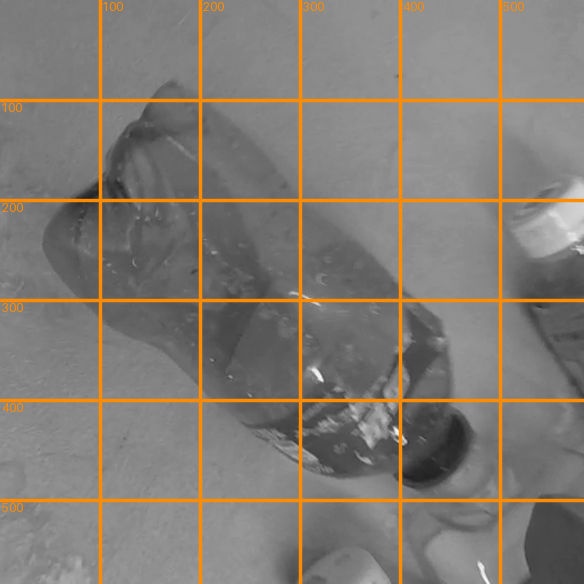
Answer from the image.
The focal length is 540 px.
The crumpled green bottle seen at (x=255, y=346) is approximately 5.5 centimetres in width.
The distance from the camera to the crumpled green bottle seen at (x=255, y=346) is 13.0 centimetres.
